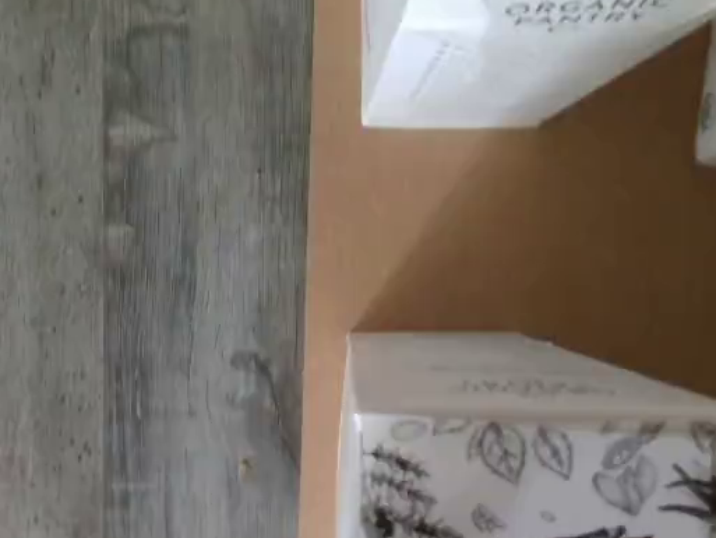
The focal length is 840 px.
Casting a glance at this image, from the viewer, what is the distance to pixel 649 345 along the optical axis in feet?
1.039

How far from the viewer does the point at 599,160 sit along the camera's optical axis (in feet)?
1.036

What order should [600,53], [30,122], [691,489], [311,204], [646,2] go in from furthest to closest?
[30,122] → [311,204] → [600,53] → [646,2] → [691,489]

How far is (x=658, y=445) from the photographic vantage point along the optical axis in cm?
12.9

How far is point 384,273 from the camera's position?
1.035ft

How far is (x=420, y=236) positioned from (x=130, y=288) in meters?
0.143

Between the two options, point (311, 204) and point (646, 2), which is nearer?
point (646, 2)

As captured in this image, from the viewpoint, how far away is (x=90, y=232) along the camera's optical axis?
378 mm

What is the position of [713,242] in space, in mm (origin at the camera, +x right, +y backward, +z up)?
(133, -316, 10)

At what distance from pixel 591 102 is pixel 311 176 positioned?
10.8cm

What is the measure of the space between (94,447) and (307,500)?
11.9 cm

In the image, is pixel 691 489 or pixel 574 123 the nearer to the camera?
pixel 691 489

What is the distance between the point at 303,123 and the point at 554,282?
0.458 feet

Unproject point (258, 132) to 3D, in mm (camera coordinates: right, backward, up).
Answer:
(-45, -383, 62)

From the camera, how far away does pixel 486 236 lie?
316mm

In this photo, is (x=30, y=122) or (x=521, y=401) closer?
(x=521, y=401)

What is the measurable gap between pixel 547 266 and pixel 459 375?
0.159m

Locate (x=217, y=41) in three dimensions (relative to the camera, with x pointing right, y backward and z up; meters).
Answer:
(-0.063, -0.381, 0.102)

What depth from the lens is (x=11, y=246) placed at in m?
0.375

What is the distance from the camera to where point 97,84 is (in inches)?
14.86

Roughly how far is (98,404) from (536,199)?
0.213m

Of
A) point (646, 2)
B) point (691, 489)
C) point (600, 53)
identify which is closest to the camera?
point (691, 489)

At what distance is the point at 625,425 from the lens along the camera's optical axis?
13.0cm
